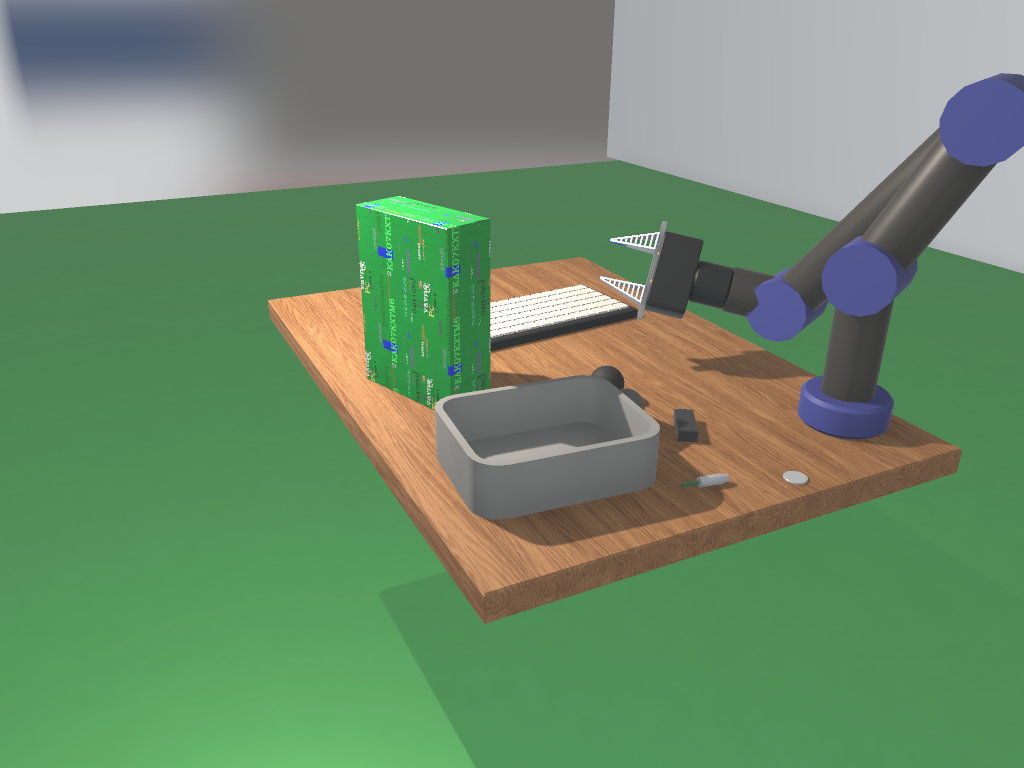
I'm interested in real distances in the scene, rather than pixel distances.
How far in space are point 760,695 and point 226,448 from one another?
1.461 meters

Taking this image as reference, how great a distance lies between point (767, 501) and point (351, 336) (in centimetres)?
60.0

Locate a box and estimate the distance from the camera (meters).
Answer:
(425, 298), 0.913 meters

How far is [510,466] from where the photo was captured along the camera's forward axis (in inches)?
29.38

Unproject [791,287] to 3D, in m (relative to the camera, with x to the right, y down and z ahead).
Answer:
(0.315, -0.109, 0.982)

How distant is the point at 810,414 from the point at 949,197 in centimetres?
25.4

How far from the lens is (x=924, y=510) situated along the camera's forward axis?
80.58 inches

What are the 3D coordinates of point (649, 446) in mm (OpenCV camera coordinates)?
(126, 57, 797)

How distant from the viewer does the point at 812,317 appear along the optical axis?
1.008 metres

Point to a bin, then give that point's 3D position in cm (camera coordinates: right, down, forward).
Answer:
[541,431], at (3.1, 5.0, 91.2)

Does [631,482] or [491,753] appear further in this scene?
[491,753]

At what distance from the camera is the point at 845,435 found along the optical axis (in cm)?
90.5

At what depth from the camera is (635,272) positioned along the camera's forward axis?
3.722 m

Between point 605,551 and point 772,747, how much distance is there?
2.895 ft

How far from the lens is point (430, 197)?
196.37 inches

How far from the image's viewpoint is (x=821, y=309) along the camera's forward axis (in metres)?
1.029

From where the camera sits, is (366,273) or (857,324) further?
(366,273)

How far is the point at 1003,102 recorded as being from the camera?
0.729 metres

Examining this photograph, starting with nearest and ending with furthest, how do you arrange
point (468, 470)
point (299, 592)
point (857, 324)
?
point (468, 470) → point (857, 324) → point (299, 592)
